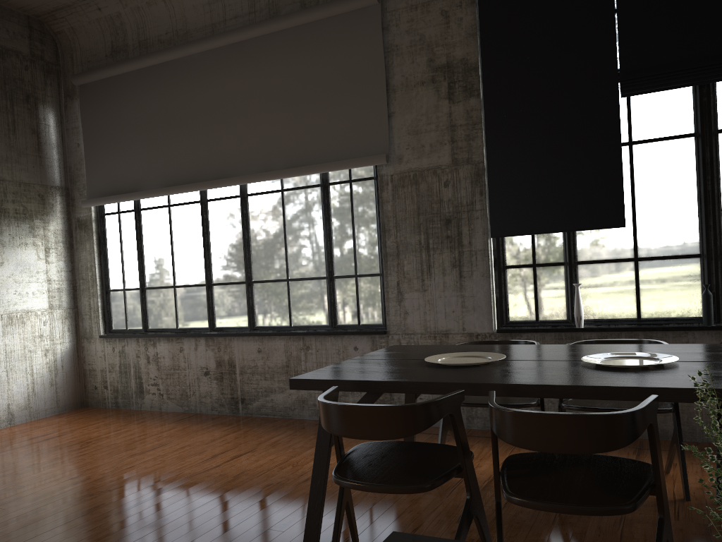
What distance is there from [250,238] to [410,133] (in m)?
2.33

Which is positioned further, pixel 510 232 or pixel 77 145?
pixel 77 145

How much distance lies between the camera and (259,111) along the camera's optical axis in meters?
7.15

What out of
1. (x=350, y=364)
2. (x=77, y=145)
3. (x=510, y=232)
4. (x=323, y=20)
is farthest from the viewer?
(x=77, y=145)

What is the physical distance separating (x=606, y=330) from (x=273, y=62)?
453 centimetres

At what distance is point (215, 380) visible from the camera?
7671 mm

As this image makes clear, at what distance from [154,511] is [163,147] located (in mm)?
4830

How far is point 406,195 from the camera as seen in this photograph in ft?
21.1

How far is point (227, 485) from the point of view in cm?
496

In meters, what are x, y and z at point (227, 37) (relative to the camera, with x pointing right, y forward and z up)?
(-1.53, 7.14, 2.90)

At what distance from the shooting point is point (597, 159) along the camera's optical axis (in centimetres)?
563

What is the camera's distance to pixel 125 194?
7986 mm

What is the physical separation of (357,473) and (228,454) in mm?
2944

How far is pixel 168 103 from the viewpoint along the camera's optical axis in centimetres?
773

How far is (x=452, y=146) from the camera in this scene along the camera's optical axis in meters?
6.20

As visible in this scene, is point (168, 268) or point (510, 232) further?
point (168, 268)

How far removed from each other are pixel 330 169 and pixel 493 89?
183 centimetres

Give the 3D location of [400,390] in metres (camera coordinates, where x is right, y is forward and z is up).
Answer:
(0.22, 3.49, -0.56)

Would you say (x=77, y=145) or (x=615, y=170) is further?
(x=77, y=145)

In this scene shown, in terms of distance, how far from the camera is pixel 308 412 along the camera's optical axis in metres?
7.10

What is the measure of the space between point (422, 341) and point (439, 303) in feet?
1.42

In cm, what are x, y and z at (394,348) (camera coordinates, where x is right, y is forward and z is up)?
(27, 499, -46)

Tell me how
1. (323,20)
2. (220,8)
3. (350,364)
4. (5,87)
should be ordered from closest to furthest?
(350,364)
(323,20)
(220,8)
(5,87)
